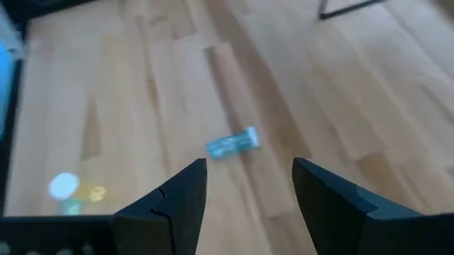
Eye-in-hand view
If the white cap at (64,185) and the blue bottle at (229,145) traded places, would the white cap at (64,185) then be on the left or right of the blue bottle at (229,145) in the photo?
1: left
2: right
2

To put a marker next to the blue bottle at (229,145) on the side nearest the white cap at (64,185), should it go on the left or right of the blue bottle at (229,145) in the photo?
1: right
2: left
2

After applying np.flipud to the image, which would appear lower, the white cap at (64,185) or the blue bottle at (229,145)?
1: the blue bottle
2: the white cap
1

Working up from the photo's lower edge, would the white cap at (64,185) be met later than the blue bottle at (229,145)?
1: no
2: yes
1

